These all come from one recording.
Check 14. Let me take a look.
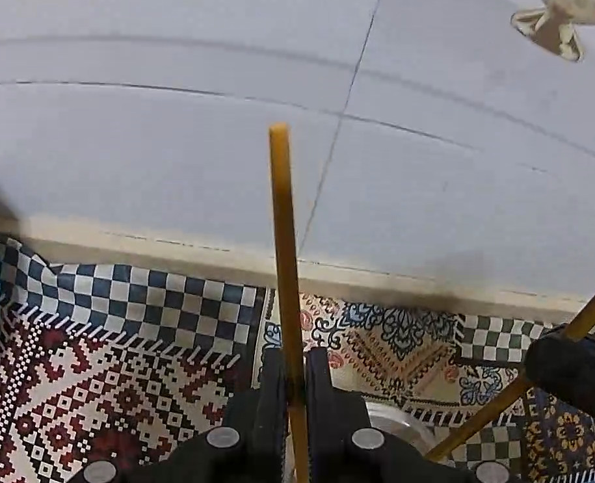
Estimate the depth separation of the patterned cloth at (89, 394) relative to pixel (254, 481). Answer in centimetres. 17.3 centimetres.
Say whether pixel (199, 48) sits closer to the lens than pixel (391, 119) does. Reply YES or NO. YES.
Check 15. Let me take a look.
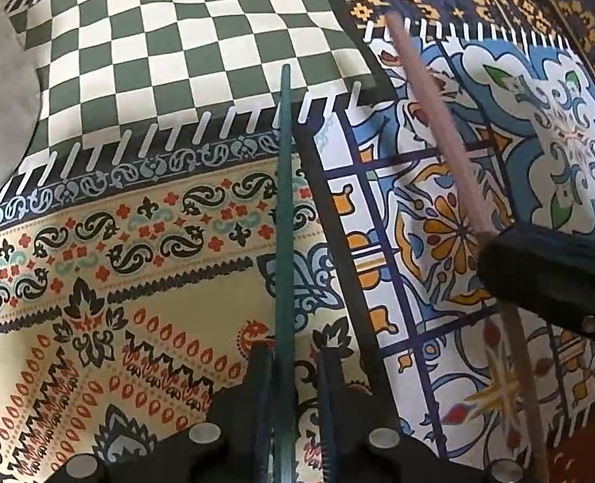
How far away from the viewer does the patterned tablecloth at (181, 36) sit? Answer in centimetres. 14.7 centimetres.
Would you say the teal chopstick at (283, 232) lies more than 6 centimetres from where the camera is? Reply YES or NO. YES.
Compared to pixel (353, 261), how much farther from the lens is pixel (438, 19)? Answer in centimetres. 4.1 centimetres.
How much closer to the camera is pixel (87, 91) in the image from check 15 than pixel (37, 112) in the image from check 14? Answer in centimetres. 7.3 centimetres.
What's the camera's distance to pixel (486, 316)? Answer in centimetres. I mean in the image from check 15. 14.2 centimetres.
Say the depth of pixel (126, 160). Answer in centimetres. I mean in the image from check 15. 13.2 centimetres.
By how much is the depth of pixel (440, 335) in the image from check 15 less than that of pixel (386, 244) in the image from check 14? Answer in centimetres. 15.8 centimetres.
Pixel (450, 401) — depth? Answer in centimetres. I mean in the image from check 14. 29.4 centimetres.
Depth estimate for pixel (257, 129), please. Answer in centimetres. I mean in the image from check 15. 14.4 centimetres.
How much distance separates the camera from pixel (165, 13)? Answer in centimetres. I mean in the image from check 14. 17.1 centimetres.
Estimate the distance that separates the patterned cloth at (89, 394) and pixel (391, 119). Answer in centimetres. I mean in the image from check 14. 26.9 centimetres.
